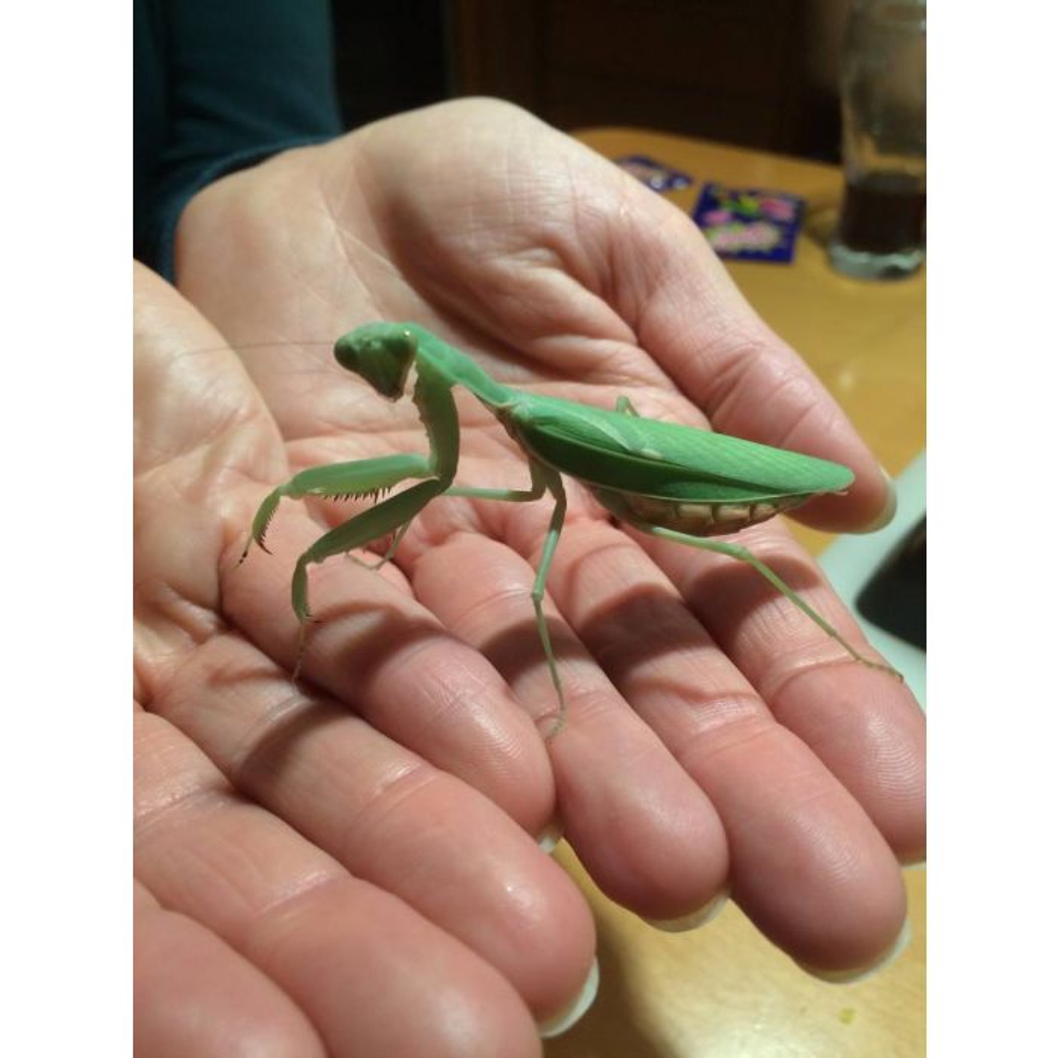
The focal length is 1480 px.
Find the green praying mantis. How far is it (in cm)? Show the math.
Pixel: (553, 446)
Opposite edges: (272, 491), (839, 491)
Size in the image = 839 − 272 = 567 px
Real size ≈ 7.0 cm
Distance = focal length × real size / size in the image = 1480 × 7.0 / 567 = 18.3 cm
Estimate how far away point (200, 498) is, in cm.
19.8
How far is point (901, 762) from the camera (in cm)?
16.7
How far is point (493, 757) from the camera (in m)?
0.164
